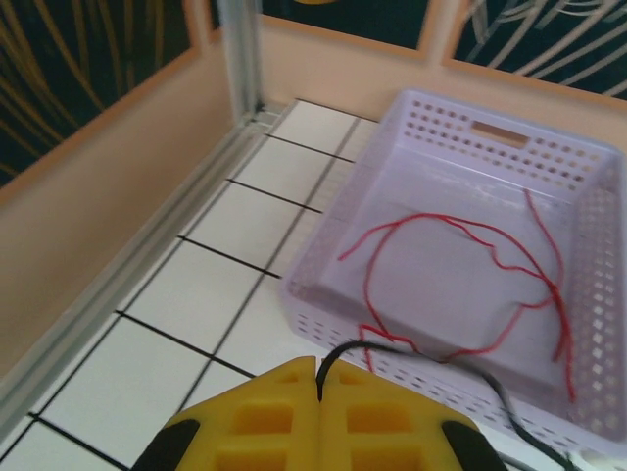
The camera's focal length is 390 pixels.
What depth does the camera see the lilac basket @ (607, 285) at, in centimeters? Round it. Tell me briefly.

The distance from the camera to the lilac basket @ (607, 285) is 33 centimeters.

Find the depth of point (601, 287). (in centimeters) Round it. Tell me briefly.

Point (601, 287) is at a depth of 34 centimeters.

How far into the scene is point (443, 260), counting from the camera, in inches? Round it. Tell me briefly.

Seen from the camera, point (443, 260) lies at a depth of 16 inches.

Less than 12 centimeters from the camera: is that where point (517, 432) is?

Nope

